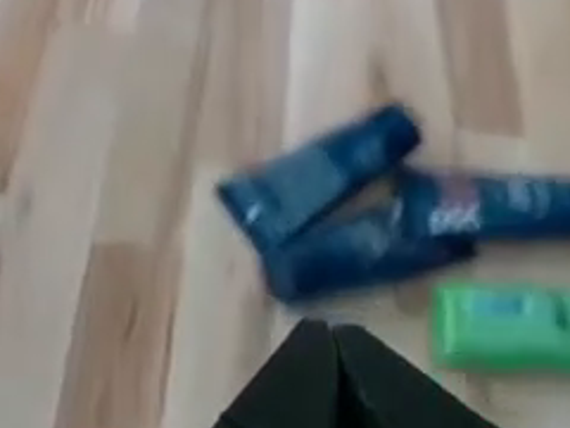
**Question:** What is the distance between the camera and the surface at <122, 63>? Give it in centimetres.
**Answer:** Looks like 42.8 centimetres.

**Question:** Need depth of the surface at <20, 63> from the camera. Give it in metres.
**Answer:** About 0.420 metres.

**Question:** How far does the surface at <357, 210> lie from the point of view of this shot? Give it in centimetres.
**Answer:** Around 38.1 centimetres.

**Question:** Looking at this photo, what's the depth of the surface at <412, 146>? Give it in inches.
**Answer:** Close to 15.5 inches.

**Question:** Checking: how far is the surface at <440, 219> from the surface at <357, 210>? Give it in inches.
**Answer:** Just about 1.6 inches.

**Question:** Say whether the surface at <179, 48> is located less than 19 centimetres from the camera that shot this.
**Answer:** no

